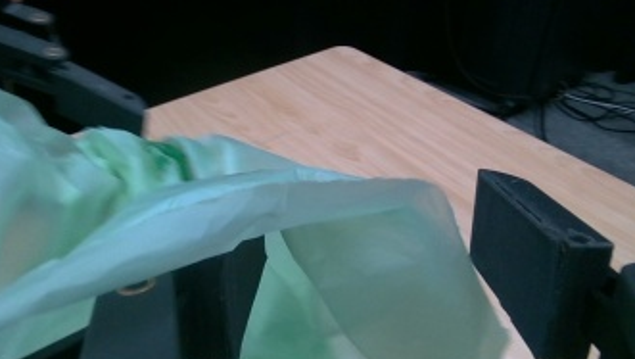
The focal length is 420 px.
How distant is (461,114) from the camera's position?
50.3cm

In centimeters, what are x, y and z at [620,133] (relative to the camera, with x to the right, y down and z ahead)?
(116.6, -17.7, 155.0)

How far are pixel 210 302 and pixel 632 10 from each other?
2.191 meters

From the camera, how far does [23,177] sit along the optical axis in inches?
4.51

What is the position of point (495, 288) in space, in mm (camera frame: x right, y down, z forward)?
(39, 24, 90)

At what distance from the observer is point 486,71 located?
153.6 cm

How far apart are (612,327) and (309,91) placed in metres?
0.515

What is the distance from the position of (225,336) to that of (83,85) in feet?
0.453

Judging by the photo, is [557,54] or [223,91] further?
[557,54]

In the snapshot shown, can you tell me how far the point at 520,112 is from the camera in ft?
5.412

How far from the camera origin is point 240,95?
558 millimetres

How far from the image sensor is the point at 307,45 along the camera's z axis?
1.412 meters

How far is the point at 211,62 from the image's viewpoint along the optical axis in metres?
1.262

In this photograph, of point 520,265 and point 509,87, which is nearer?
point 520,265

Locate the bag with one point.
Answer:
(213, 217)

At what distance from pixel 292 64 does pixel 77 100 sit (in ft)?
1.562

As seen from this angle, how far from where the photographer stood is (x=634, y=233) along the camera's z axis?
0.352m

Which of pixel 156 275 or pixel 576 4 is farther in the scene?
pixel 576 4
